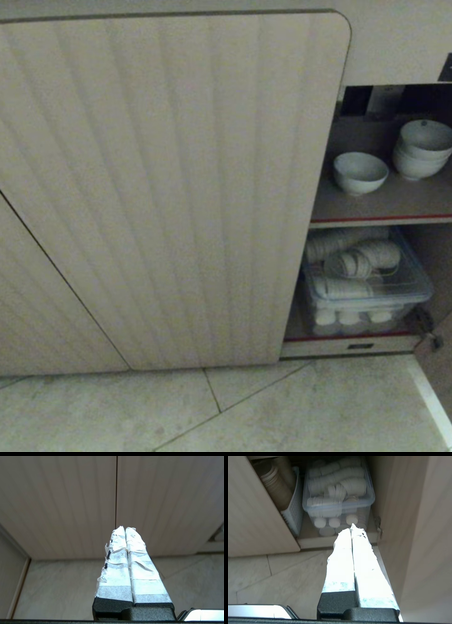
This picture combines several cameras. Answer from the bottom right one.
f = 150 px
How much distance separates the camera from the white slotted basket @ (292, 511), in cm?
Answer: 72.6
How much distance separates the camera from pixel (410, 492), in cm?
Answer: 36.3
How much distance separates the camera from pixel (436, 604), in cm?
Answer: 34.1
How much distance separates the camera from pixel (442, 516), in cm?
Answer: 27.1
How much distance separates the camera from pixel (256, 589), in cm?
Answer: 76.1
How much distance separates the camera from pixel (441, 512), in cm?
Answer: 27.3
